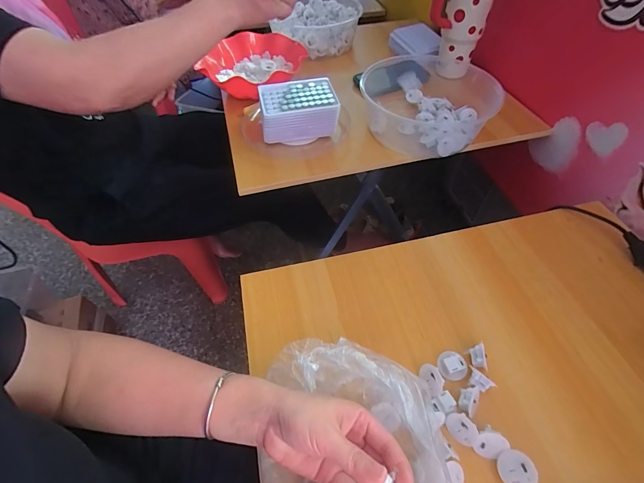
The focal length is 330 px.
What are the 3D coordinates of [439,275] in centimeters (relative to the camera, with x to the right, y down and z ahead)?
(17.0, 4.8, 47.1)

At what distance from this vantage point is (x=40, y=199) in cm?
70.1

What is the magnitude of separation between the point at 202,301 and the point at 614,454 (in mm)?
976

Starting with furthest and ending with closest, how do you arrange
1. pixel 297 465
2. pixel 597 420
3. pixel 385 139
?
pixel 385 139 > pixel 597 420 > pixel 297 465

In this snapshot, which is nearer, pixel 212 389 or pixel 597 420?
pixel 212 389

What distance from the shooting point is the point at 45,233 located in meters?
1.429

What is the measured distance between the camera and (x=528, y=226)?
0.528m

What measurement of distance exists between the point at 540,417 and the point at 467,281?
17.8 centimetres

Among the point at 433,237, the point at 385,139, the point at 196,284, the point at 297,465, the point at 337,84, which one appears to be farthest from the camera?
the point at 196,284

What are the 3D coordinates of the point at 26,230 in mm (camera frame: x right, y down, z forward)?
(-1352, -49, 1495)

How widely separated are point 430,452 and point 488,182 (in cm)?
106.2

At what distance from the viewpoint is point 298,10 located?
982mm

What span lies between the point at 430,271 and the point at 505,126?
0.515m

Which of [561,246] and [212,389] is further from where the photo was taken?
[561,246]

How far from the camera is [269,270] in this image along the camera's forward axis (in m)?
0.476

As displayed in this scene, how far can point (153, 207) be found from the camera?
0.701 metres

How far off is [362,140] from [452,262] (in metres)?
0.298

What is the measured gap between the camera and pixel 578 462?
0.331m

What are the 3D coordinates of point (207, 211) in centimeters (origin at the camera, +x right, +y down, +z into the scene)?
(-25.7, -6.8, 73.2)

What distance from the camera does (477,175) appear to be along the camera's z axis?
1.168m

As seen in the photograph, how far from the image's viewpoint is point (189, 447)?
37.0 cm

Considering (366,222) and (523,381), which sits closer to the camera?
(523,381)

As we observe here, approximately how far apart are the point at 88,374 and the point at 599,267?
0.664 metres
